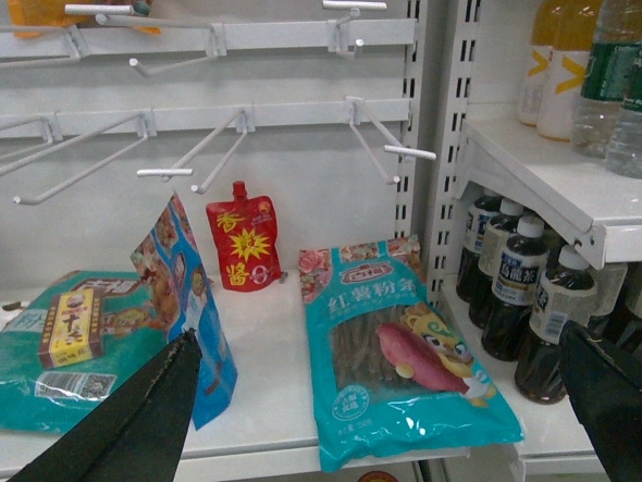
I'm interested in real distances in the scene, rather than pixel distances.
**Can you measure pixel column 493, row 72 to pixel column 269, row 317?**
18.8 inches

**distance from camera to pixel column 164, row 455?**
3.3 inches

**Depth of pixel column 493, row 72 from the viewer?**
24.5 inches

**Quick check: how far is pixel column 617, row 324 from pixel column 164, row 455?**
25.3 inches

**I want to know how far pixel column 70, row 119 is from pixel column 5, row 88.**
3.3 inches

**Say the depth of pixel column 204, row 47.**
21.4 inches

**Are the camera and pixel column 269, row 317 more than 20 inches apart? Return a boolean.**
true

